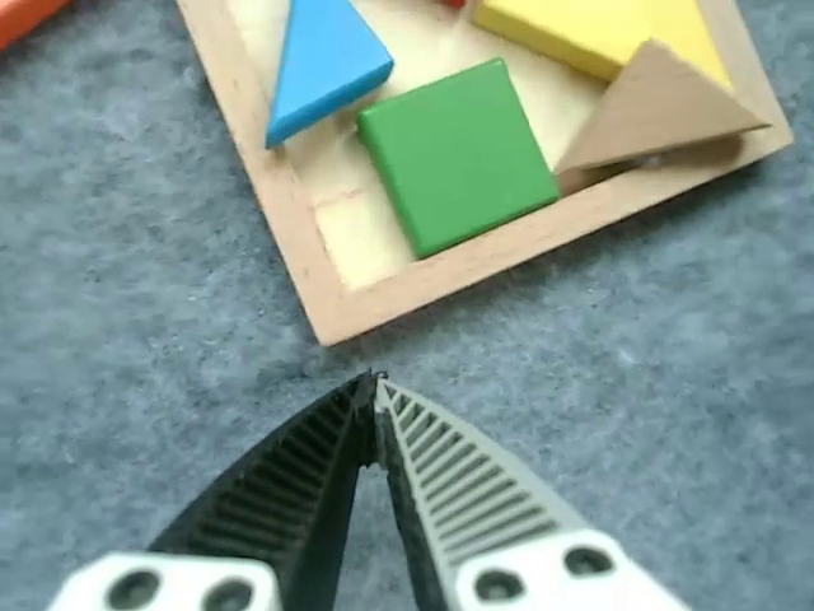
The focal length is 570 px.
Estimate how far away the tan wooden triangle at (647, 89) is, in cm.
12.6
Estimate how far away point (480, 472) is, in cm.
9.4
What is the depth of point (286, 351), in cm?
12.9
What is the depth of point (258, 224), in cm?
13.0
